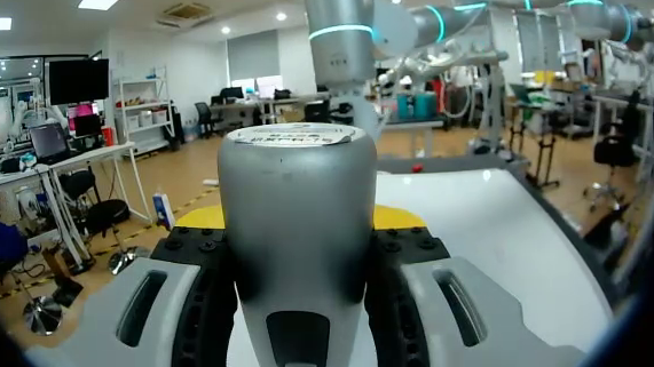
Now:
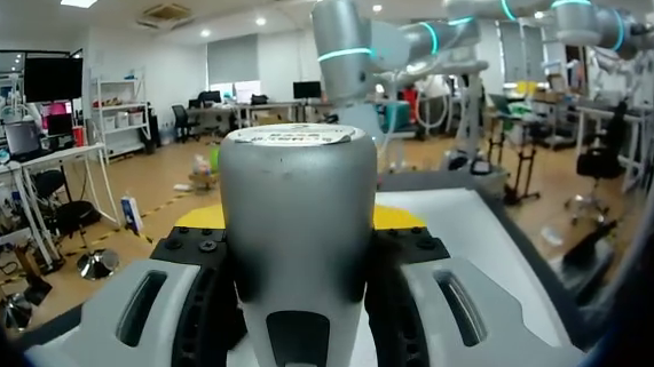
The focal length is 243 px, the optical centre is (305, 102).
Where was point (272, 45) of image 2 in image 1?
[293, 39]
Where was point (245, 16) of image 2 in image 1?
[266, 12]
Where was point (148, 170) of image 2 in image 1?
[174, 167]
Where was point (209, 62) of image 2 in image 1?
[229, 58]
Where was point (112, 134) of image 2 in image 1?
[136, 133]
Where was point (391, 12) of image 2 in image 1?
[409, 3]
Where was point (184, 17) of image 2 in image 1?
[205, 15]
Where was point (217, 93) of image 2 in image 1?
[238, 89]
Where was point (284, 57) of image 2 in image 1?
[305, 51]
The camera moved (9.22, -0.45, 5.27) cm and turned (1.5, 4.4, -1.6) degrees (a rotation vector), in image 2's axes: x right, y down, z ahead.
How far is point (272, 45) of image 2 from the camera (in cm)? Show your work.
Same point in image 1: (293, 39)
Lens distortion: small
Without the rotation = (293, 39) rotated by (-1.5, -4.4, 1.6) degrees = (276, 45)
Parallax in x = 276 - 272 = 4 px, too small to triangulate
Estimated depth ≈ 536.7 cm
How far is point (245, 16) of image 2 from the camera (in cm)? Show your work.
Same point in image 1: (266, 12)
Lens distortion: small
Without the rotation = (266, 12) rotated by (-1.5, -4.4, 1.6) degrees = (250, 17)
Parallax in x = 250 - 245 = 5 px, too small to triangulate
Estimated depth ≈ 433.0 cm
